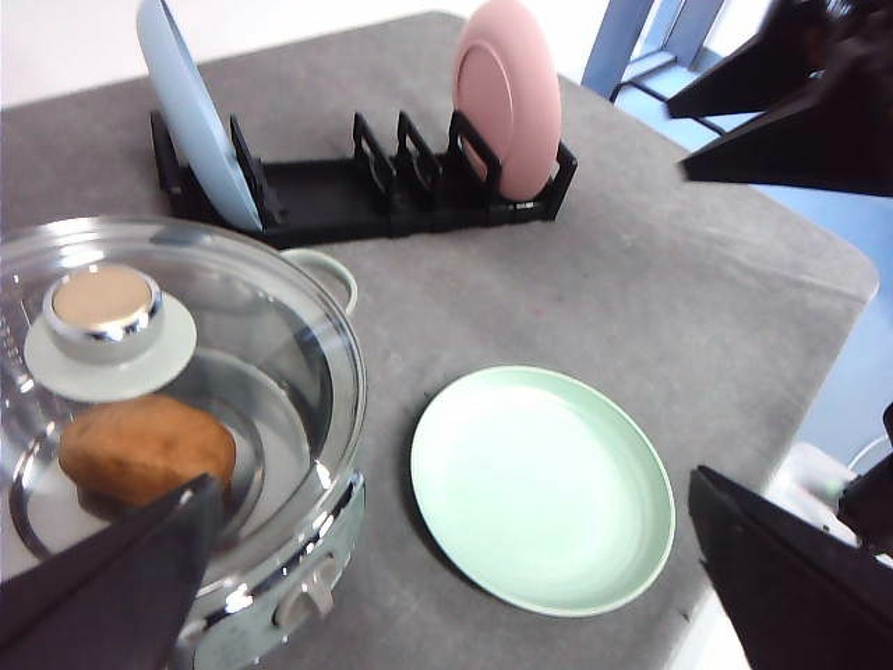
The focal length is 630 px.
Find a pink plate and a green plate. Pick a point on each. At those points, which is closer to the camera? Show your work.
Pink plate: pixel (507, 80), depth ≈ 59.6 cm
Green plate: pixel (544, 494), depth ≈ 48.8 cm
Compare the depths: 48.8 < 59.6
Answer: green plate
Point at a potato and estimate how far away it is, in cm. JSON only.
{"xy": [131, 450], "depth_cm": 33.2}
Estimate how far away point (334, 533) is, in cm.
31.8
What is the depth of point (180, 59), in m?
0.464
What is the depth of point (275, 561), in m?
0.285
